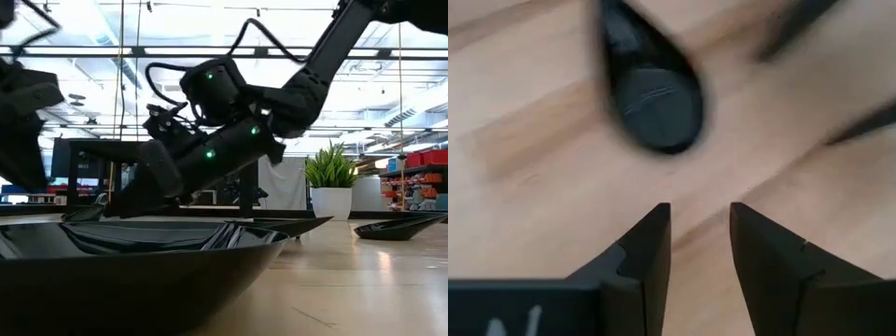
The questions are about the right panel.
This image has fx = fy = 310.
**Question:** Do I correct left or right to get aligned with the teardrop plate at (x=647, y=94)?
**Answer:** left

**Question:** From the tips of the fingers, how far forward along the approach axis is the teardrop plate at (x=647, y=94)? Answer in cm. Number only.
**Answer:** 6.4

